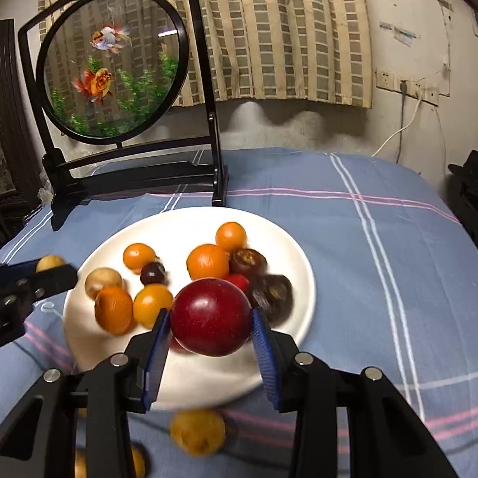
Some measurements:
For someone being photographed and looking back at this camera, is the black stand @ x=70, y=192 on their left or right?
right
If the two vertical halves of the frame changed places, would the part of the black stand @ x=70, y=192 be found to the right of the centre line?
yes
